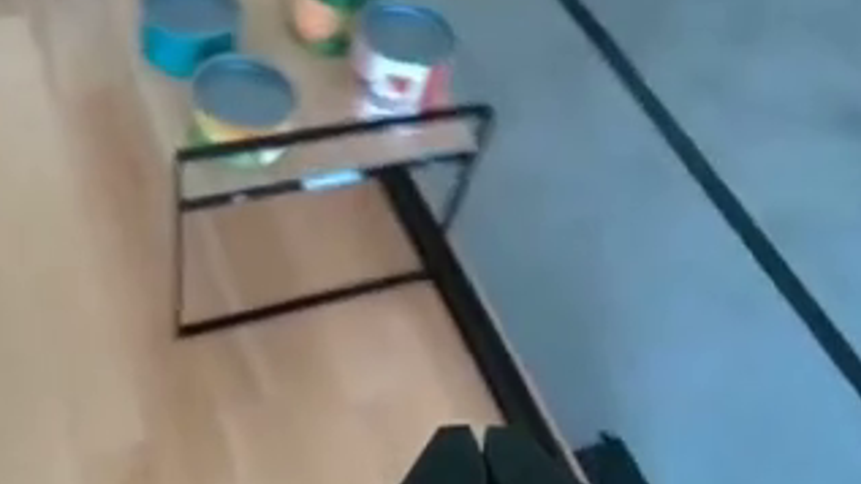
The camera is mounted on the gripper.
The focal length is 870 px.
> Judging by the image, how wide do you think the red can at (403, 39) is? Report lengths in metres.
Approximately 0.059 metres.
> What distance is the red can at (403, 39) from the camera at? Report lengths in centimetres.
Approximately 53.2 centimetres.
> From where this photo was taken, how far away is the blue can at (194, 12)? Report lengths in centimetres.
Approximately 54.3 centimetres.
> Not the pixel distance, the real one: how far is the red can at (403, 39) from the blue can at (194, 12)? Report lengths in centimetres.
Approximately 13.2 centimetres.
